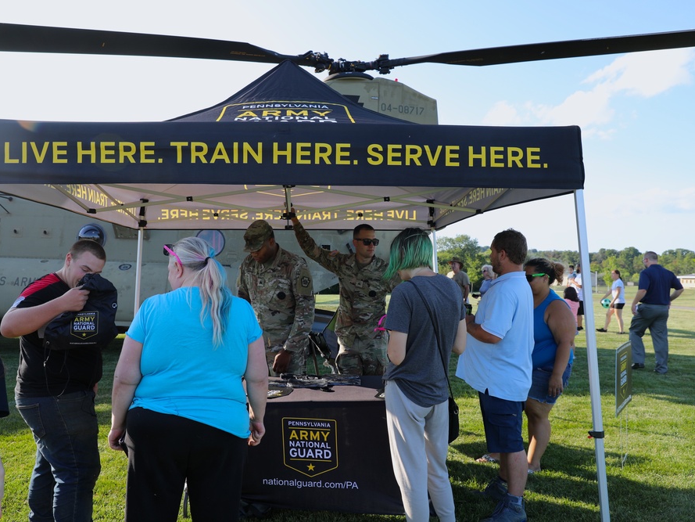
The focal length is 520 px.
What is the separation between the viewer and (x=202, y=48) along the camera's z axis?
439 cm

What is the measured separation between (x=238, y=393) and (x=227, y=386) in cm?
7

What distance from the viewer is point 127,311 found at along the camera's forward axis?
9253mm

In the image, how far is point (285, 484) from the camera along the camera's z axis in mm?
3257

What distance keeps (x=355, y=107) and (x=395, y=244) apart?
1.61 meters

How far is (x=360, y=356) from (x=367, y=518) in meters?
1.41

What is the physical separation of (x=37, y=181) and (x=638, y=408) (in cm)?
680

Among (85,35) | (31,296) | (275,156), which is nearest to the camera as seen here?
(31,296)

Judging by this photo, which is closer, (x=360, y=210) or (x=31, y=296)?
(x=31, y=296)

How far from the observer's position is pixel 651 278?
8501 mm

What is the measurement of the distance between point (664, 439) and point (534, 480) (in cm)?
204

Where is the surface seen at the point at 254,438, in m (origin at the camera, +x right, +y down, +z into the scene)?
(-0.43, 0.82, 2.38)

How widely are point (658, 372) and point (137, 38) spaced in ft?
29.5

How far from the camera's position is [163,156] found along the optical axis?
293 cm

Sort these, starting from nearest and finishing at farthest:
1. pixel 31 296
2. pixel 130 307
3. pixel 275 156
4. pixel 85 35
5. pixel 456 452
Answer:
pixel 31 296 → pixel 275 156 → pixel 85 35 → pixel 456 452 → pixel 130 307

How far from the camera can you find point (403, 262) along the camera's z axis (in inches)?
110

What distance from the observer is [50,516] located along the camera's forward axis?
2581mm

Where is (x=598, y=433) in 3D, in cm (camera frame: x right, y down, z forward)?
(153, 106, 322)

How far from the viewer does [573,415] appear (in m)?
6.14

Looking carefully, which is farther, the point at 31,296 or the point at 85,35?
the point at 85,35

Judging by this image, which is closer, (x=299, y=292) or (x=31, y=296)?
(x=31, y=296)

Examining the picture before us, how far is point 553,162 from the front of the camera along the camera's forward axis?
3.14m

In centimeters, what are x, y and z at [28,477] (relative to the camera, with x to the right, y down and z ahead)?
(-252, 171, 402)
